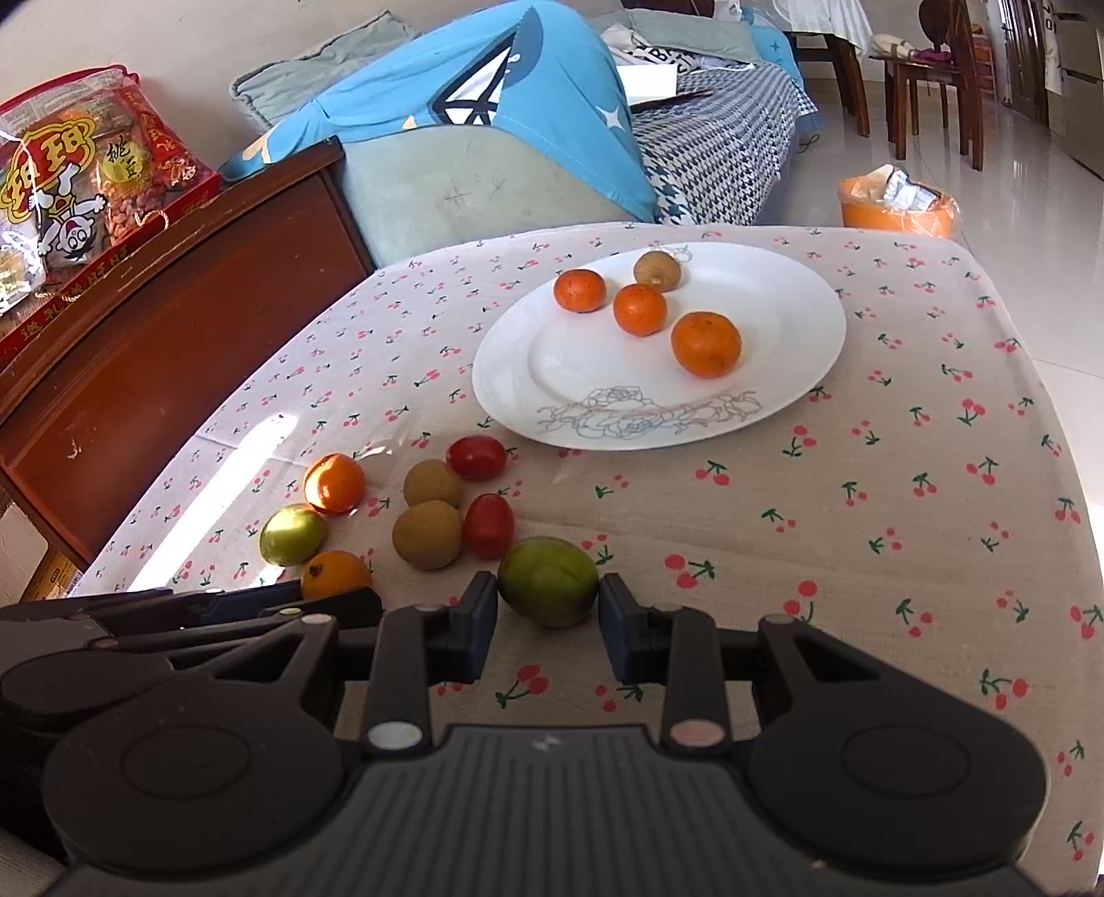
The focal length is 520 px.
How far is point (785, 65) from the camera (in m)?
1.24
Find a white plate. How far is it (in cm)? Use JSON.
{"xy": [561, 378], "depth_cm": 26.9}
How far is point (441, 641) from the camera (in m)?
0.09
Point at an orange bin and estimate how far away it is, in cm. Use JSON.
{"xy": [860, 213], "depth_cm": 56.8}
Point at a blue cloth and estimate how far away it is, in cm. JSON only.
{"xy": [526, 70], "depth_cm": 32.4}
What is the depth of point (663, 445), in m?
0.20
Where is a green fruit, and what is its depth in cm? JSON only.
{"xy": [546, 577], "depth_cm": 14.0}
